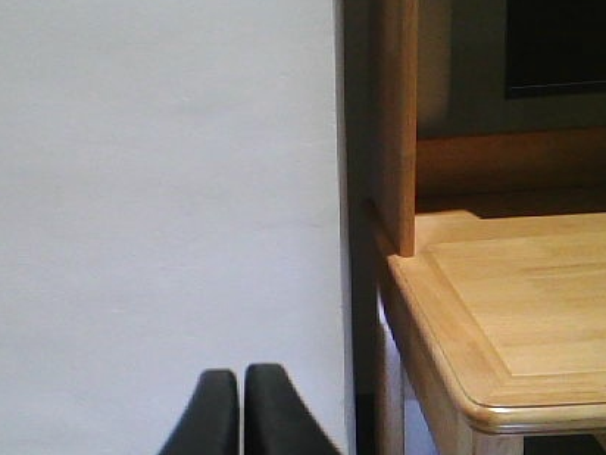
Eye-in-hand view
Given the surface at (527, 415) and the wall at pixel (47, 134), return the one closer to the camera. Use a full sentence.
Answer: Checking the surface at (527, 415) against the wall at pixel (47, 134), the one with less depth is the surface at (527, 415).
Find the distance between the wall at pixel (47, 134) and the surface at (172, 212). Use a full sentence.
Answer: A straight line from the wall at pixel (47, 134) to the surface at (172, 212) would be 15.4cm long.
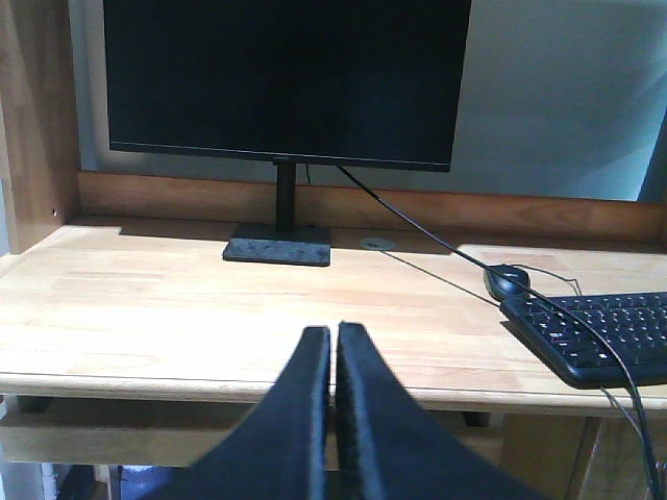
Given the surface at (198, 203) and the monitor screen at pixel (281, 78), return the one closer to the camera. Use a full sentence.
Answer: Checking the surface at (198, 203) against the monitor screen at pixel (281, 78), the one with less depth is the monitor screen at pixel (281, 78).
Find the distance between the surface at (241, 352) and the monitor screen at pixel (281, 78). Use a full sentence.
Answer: A straight line from the surface at (241, 352) to the monitor screen at pixel (281, 78) would be 43.9cm long.
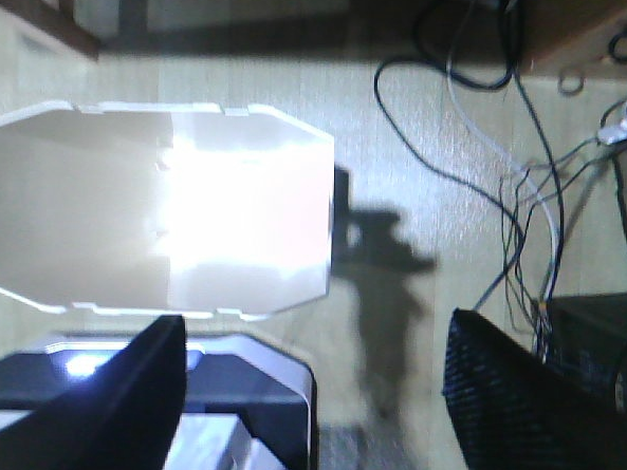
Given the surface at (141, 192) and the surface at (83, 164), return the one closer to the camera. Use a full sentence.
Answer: Checking the surface at (141, 192) against the surface at (83, 164), the one with less depth is the surface at (83, 164).
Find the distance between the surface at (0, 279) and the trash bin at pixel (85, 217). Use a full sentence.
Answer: A straight line from the surface at (0, 279) to the trash bin at pixel (85, 217) would be 19.0cm long.
